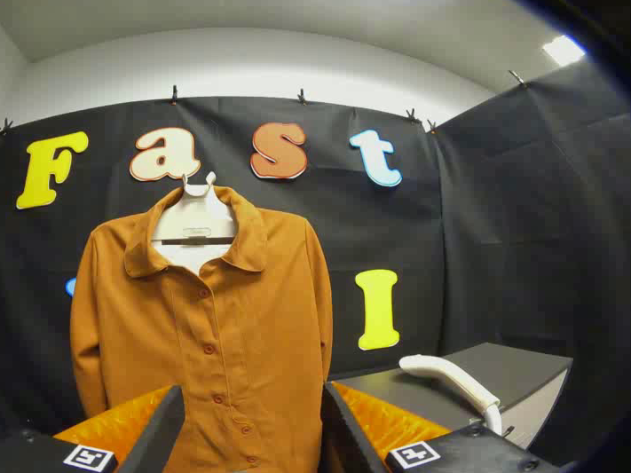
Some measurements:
Question: From the camera, how far is the shirt at x=211, y=335, in centimeters?
Answer: 38.0 centimetres

Question: From the camera, how far is the steamer at x=449, y=377, in centimeters?
Answer: 42.7 centimetres

Question: From the camera, how far is the square marker at x=90, y=456, in centimeters?
Answer: 3.9 centimetres

Question: From the camera, how far is point x=468, y=258, in centimeters?
Answer: 110.2 centimetres

Question: From the camera, how far is point x=363, y=238, in centimeters?
Answer: 104.5 centimetres

